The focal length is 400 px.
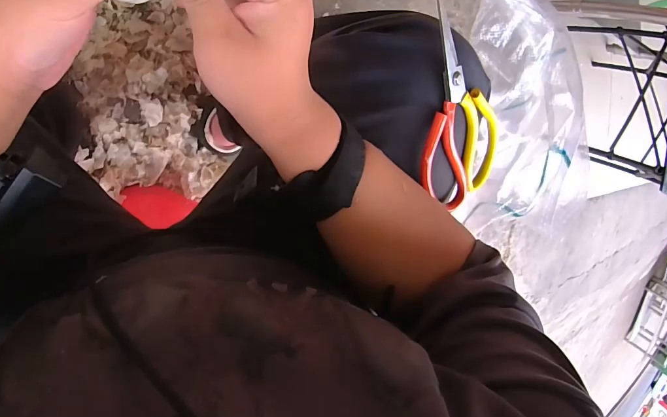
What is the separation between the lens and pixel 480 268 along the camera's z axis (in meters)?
0.305

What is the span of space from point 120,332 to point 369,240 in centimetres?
17.1

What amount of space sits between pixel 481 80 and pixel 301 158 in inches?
7.93

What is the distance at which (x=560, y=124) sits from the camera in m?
0.424

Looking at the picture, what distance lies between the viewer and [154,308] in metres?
0.200

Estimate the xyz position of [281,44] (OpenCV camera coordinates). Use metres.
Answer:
(-0.024, -0.087, 0.201)

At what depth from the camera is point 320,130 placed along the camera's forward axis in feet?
0.820

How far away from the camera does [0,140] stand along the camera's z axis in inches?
6.12

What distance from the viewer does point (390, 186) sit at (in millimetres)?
280

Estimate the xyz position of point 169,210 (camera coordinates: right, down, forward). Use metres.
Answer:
(-0.276, 0.003, 0.641)

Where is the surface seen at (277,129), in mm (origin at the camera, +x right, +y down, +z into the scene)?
(-32, -47, 233)

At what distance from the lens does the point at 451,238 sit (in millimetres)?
304

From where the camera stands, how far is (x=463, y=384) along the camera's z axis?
0.196 meters

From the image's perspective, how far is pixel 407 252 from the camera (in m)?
0.281
